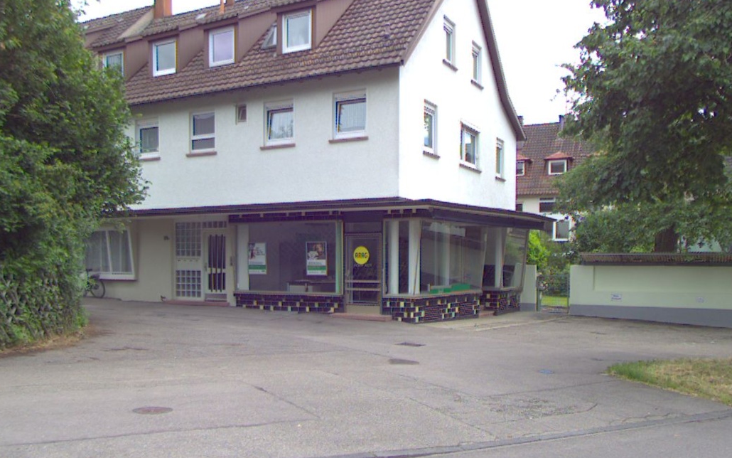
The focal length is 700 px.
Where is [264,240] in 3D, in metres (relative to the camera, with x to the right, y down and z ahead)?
(-3.20, 0.34, 21.74)

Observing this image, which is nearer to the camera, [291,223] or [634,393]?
[634,393]

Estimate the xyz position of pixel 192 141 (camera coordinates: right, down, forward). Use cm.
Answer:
(-533, -256, 2127)

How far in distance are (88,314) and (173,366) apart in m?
7.67

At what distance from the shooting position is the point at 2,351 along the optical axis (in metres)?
9.66

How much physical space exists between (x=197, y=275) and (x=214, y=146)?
3.73 metres

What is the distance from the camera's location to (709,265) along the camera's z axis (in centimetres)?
2233

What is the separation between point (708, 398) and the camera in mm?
9377

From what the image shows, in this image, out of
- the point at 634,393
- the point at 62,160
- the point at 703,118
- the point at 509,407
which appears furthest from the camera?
the point at 62,160

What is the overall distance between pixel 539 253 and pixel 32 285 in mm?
30246

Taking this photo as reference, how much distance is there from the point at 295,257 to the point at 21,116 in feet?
37.7

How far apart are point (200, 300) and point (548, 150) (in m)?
35.3

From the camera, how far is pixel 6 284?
10.5 meters

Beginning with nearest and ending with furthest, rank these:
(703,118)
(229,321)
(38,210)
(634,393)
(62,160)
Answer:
(634,393)
(38,210)
(703,118)
(62,160)
(229,321)

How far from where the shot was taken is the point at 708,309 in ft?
72.6

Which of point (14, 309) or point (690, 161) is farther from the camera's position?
point (690, 161)

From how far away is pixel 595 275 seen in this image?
933 inches

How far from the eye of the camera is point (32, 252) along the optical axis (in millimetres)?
11411

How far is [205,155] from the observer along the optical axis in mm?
20555

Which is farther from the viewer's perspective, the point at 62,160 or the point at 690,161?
the point at 62,160

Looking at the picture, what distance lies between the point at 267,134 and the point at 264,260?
402 cm

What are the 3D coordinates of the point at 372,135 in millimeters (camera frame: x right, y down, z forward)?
(120, -2268, 18221)

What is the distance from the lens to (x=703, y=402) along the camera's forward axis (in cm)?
907
